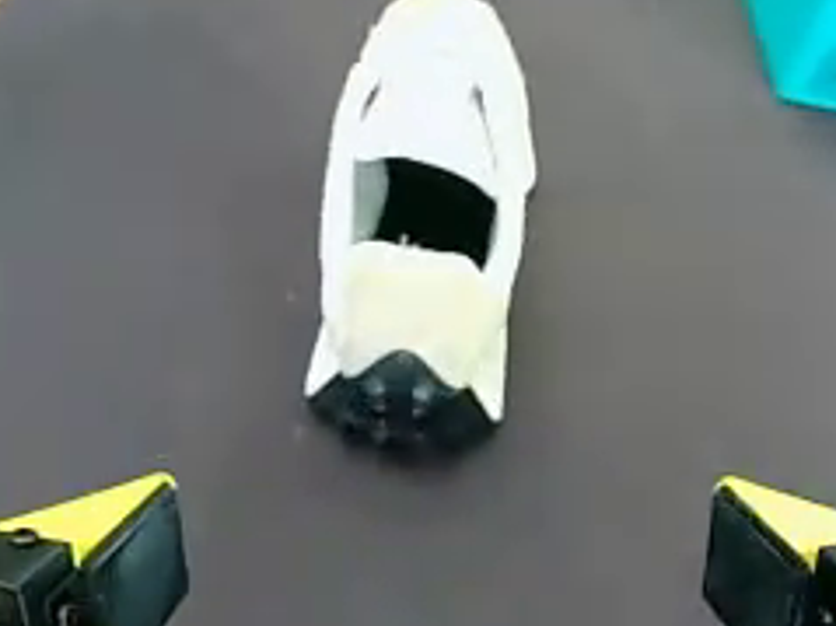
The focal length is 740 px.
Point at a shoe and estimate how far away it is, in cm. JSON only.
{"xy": [424, 358], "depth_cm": 28.0}
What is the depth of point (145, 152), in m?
0.438
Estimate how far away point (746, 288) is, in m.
0.408
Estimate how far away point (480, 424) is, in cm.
33.5
